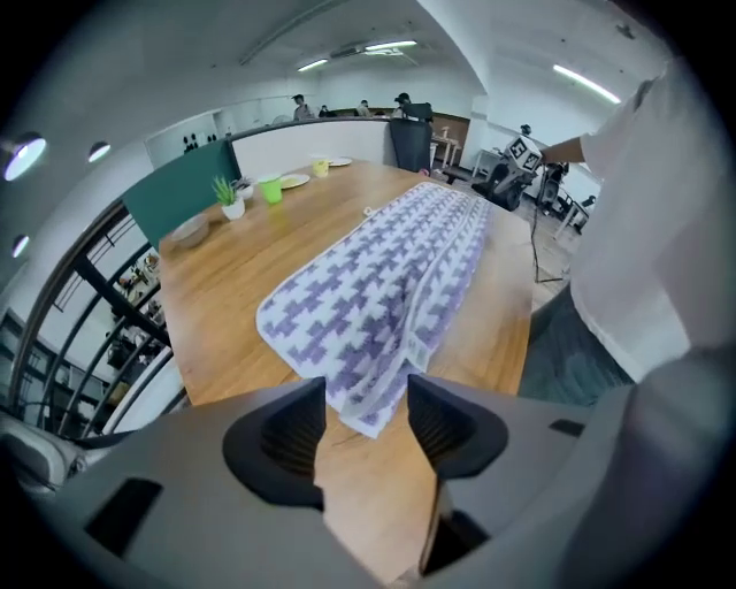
Can you see the towel? Return a boolean.
true

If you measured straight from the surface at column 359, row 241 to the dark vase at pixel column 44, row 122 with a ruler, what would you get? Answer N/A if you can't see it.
N/A

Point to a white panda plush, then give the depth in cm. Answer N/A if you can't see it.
N/A

